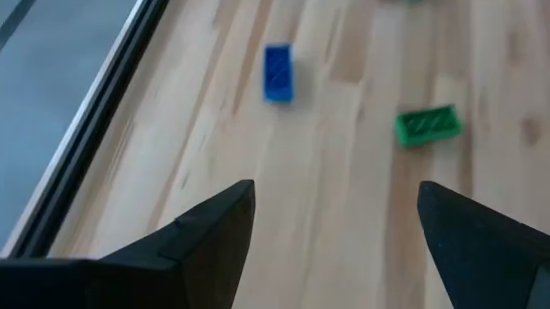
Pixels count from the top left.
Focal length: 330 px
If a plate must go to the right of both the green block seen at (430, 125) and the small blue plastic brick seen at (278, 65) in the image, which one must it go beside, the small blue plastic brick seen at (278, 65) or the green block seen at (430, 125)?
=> the green block
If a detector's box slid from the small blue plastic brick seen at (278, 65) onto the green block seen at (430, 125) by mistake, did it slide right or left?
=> right
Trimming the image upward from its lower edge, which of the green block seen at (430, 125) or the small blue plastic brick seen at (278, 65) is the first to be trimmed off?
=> the green block
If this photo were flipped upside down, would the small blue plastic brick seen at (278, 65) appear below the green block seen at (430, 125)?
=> yes
